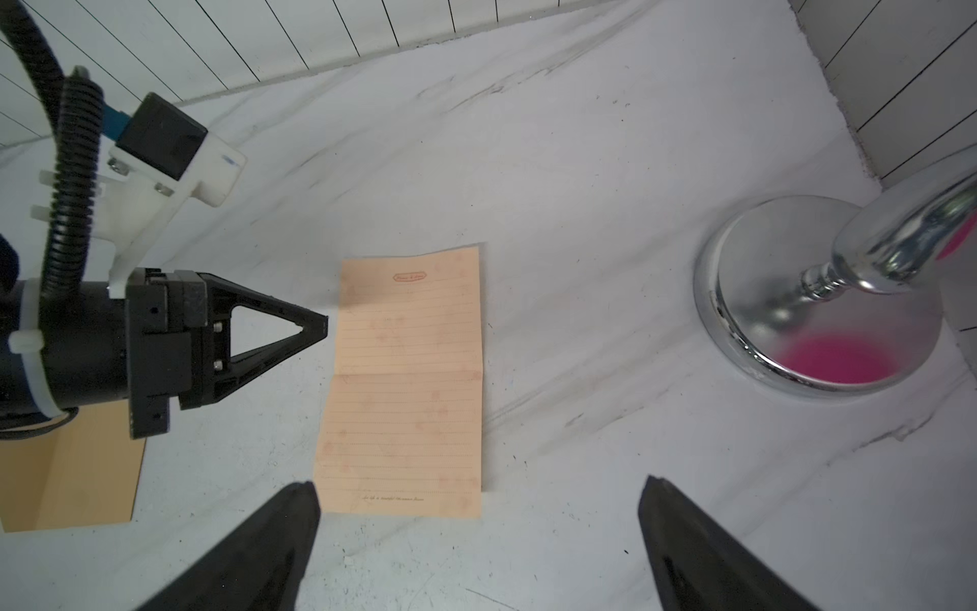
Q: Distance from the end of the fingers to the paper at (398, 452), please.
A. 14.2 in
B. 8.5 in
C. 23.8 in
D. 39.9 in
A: B
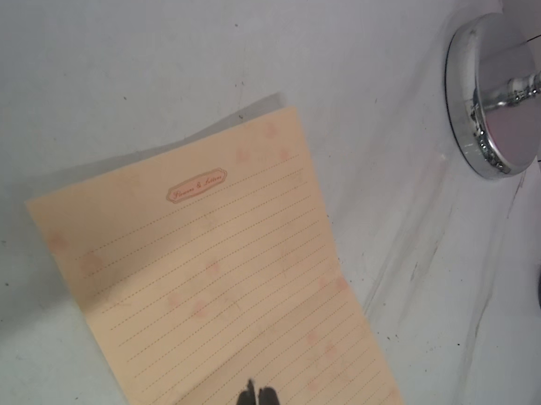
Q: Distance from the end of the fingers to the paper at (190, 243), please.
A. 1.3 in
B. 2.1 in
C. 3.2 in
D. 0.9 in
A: C
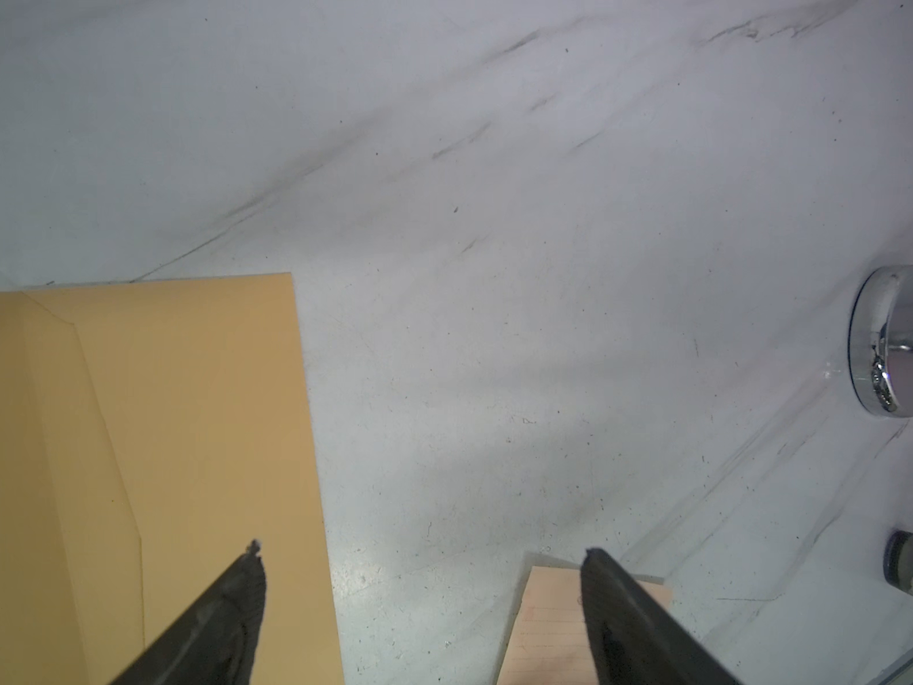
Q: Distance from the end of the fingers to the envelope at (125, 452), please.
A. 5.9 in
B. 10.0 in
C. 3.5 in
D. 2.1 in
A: A
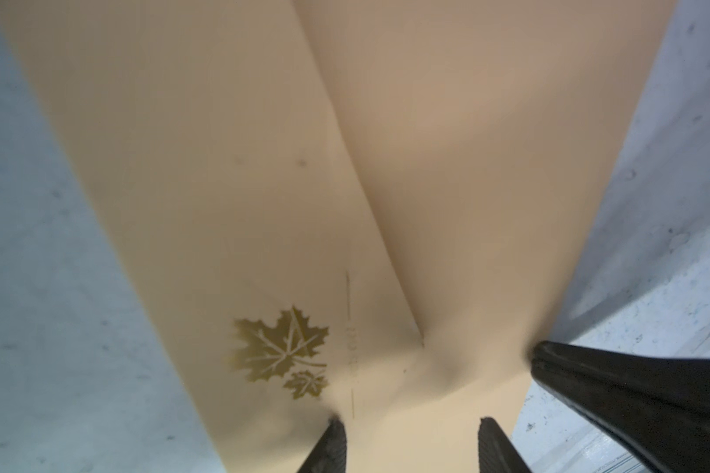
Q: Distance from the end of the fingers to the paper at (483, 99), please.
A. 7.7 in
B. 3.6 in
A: B
